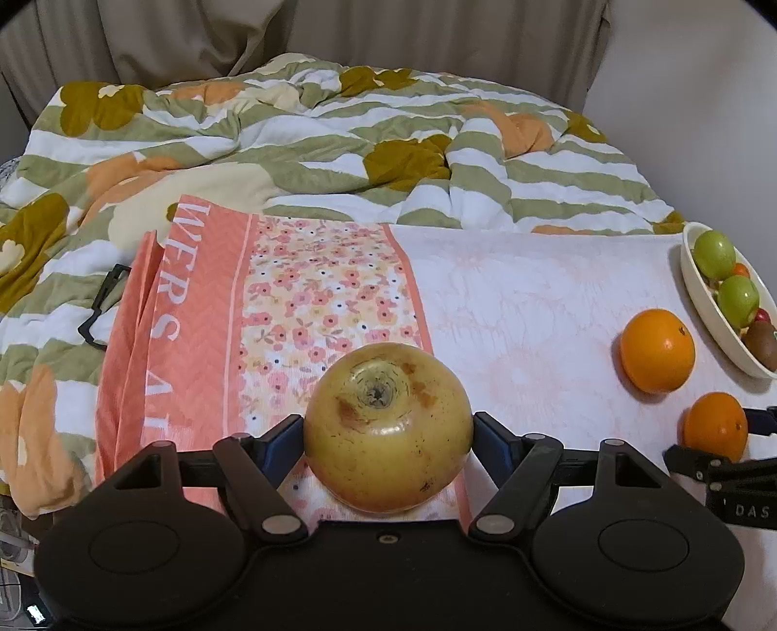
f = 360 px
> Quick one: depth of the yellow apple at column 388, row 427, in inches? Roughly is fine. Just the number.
5
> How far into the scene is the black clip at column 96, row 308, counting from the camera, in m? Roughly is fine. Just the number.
0.41
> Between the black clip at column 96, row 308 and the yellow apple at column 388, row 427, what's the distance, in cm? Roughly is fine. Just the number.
53
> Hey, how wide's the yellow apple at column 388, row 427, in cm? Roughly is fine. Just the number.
7
